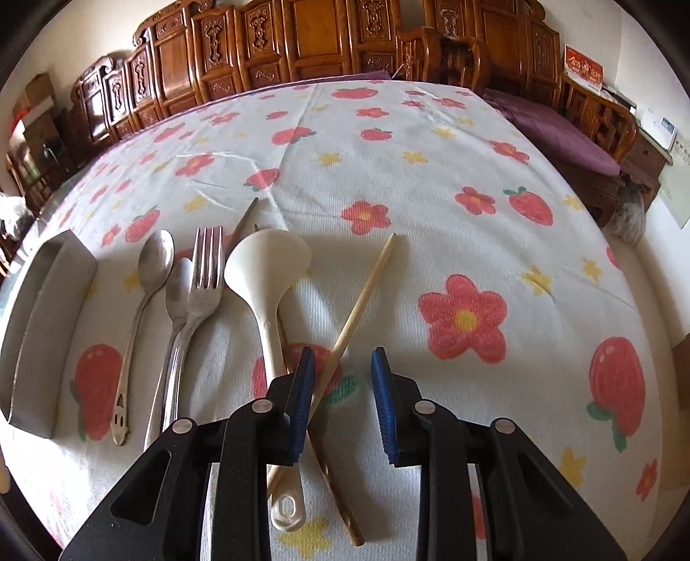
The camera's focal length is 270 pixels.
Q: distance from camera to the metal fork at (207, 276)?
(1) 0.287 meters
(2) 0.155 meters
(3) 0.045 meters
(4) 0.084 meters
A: (2)
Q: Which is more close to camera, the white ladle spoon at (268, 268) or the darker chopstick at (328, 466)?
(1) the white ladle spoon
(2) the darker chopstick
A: (2)
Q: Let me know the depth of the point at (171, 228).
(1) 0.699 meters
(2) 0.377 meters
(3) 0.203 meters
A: (3)
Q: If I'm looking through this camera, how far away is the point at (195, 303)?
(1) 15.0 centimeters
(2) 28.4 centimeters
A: (1)
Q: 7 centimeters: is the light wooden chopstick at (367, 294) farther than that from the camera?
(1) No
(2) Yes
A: (2)
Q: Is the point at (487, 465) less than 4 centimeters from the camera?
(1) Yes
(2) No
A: (2)
